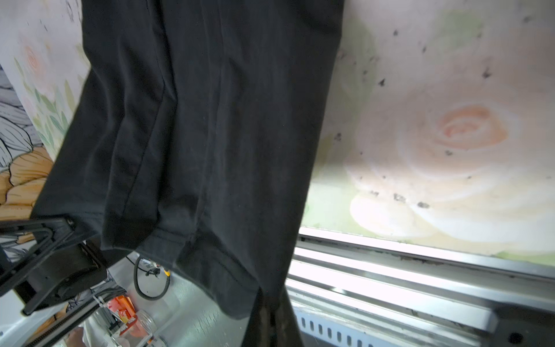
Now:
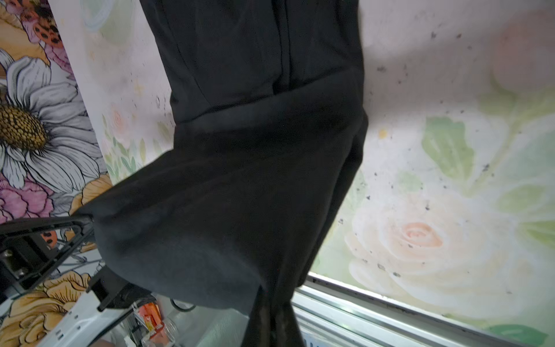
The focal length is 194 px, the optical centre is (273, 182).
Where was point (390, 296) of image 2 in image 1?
[410, 241]
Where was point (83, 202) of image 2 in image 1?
[13, 182]
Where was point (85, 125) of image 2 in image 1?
[1, 82]
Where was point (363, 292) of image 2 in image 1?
[371, 241]
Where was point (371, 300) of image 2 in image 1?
[378, 253]
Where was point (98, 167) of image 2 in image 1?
[29, 137]
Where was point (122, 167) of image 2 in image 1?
[55, 130]
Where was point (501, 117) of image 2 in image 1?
out of view
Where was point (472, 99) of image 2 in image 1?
out of view
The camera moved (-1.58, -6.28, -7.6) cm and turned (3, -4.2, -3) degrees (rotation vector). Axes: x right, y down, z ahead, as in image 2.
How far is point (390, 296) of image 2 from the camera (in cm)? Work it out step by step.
Same point in image 1: (410, 241)
Lens distortion: small, but non-square pixels can throw off triangulation
Depth by eye ≈ 21.5 cm
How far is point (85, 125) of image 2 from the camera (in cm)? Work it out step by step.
Same point in image 1: (1, 82)
Lens distortion: small, but non-square pixels can throw off triangulation
Depth by eye ≈ 55.9 cm
